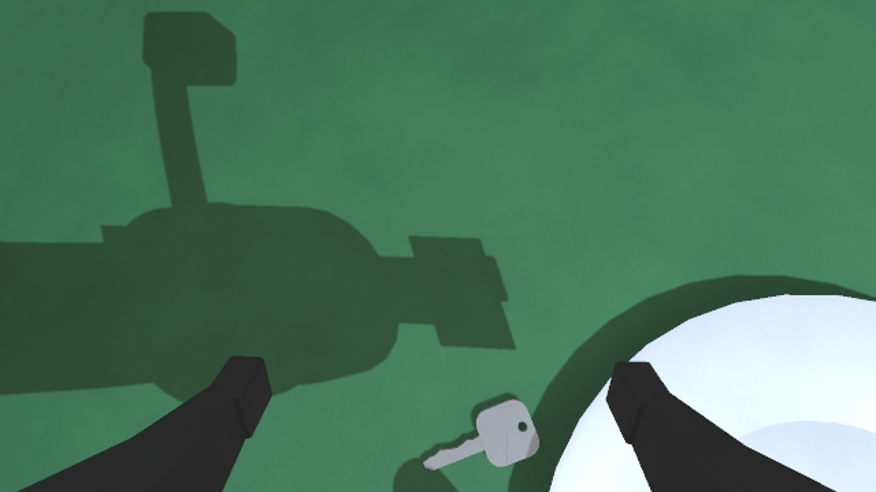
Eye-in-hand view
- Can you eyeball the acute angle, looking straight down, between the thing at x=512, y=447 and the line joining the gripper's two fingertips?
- About 21°
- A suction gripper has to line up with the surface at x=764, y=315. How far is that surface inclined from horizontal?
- About 10°
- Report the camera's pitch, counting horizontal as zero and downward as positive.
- About 75°
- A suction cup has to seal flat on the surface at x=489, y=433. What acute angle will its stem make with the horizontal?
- About 90°
